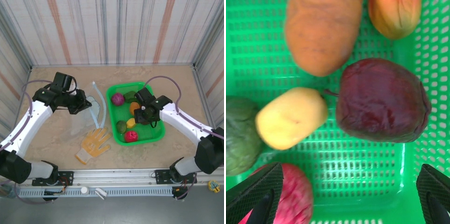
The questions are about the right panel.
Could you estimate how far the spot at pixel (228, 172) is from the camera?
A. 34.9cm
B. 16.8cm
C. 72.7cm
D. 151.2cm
B

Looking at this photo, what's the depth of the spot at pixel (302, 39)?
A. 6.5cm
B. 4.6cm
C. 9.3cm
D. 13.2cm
D

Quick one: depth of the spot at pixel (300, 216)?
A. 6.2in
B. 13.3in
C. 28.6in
A

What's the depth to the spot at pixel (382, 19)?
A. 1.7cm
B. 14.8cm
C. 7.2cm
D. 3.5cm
B

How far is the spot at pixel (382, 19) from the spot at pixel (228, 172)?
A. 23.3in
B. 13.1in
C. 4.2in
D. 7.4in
D

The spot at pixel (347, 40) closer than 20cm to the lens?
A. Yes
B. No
A

